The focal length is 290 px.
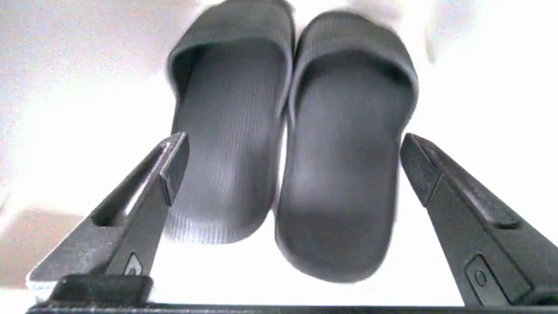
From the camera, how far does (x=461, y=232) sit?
83 mm

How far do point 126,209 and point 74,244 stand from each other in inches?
0.59

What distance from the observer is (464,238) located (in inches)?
3.26

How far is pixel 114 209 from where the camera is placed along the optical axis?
7.7cm

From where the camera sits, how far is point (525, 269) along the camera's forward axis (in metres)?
0.06

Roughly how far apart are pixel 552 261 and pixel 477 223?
1.6 cm

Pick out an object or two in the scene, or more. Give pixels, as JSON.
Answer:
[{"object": "slippers", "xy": [339, 182]}]

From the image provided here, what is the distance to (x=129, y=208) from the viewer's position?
0.258ft

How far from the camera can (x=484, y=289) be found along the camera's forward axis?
0.08 meters

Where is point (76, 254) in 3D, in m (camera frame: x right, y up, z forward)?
(-0.045, -0.022, 0.063)

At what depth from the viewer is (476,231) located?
0.08 metres

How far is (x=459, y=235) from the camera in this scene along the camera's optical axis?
85 mm

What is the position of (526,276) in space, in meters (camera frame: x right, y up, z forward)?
(0.055, -0.027, 0.062)
